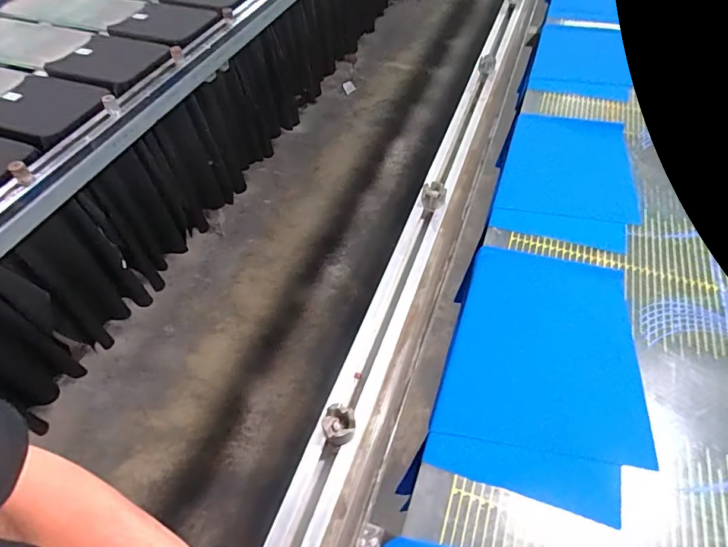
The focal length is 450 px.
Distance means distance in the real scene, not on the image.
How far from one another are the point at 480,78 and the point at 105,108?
0.775 m

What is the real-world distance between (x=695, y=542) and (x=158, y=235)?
131.5 cm

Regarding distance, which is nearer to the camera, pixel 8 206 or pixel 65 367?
pixel 8 206

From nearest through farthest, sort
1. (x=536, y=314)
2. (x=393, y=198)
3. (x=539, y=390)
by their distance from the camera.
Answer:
(x=539, y=390)
(x=536, y=314)
(x=393, y=198)

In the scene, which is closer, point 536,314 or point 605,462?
point 605,462

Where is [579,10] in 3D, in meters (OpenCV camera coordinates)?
(0.558, -0.679, 1.157)

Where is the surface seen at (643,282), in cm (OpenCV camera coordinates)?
(40.2, 1.2, 64.2)

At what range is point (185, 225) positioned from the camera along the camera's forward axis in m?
1.385

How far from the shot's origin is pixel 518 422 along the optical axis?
0.536m

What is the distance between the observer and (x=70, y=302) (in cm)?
103.3

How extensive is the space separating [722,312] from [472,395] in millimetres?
368

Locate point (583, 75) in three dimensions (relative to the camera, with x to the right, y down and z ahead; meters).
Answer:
(0.451, -0.407, 0.919)

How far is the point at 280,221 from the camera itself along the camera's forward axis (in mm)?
1827

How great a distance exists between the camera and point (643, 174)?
0.781 m

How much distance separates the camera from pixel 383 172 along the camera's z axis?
193.7 cm

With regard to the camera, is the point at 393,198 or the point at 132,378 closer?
the point at 132,378

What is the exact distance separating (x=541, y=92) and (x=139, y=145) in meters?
0.920

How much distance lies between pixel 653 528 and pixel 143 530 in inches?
18.81

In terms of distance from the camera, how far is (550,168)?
79.1cm

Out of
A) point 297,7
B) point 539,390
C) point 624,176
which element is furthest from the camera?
point 297,7

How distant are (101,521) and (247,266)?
4.494ft

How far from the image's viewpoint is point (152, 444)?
4.165ft

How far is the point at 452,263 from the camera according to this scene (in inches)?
26.84
